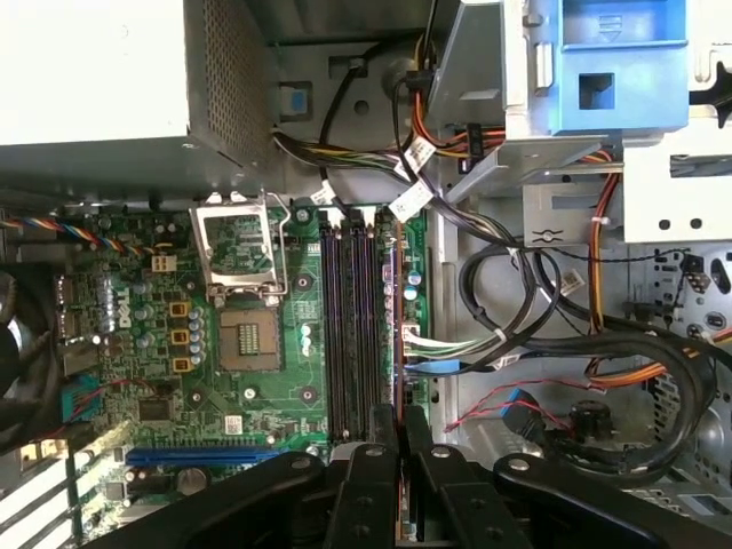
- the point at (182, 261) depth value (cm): 30
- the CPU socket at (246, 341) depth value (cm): 30
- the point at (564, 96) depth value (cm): 14
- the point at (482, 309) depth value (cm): 29
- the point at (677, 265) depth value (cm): 28
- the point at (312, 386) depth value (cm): 30
